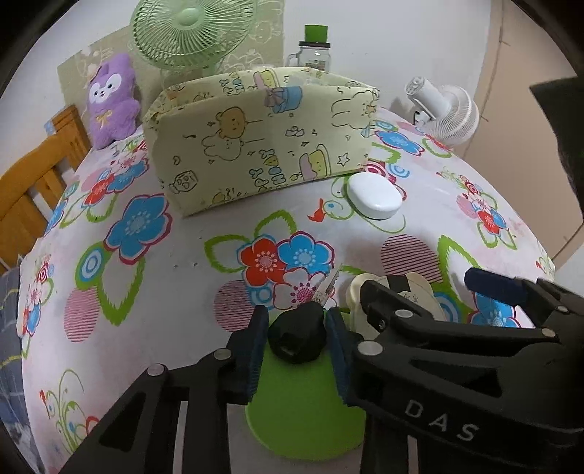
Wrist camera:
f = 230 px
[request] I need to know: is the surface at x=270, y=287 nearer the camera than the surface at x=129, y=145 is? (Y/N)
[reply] Y
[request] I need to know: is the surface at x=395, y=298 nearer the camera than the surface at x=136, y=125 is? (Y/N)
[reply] Y
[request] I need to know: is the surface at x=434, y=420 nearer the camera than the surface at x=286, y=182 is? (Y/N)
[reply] Y
